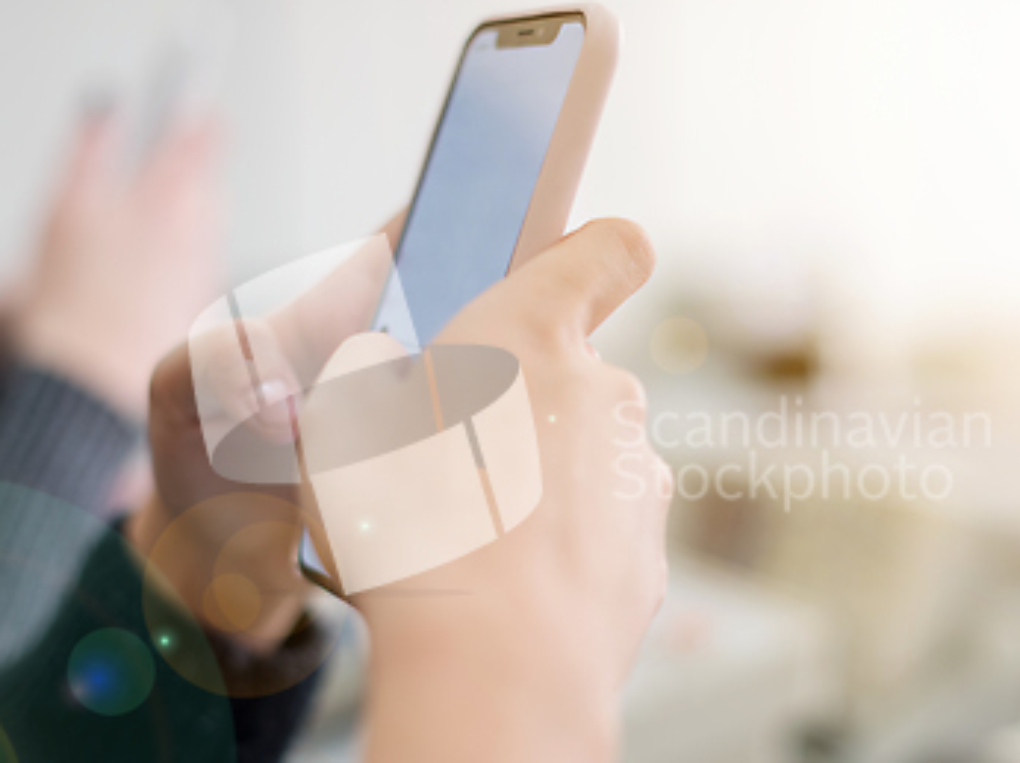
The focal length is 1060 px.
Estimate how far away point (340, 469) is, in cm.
19.4
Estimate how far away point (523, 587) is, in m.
0.179
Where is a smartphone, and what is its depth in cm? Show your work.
Location: (496, 169)
Opposite edges: (302, 564), (579, 4)
Size in pixels = sqrt((579 - 302)**2 + (564 - 4)**2) = 625 px
True size ~ 15.1 cm
Depth = focal length * true size / size in pixels = 1060 * 15.1 / 625 = 25.6 cm
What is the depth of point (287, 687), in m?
0.304
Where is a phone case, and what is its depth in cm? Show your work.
Location: (567, 125)
Opposite edges: (526, 260), (594, 4)
Size in pixels = sqrt((594 - 526)**2 + (260 - 4)**2) = 265 px
True size ~ 5.9 cm
Depth = focal length * true size / size in pixels = 1060 * 5.9 / 265 = 23.6 cm
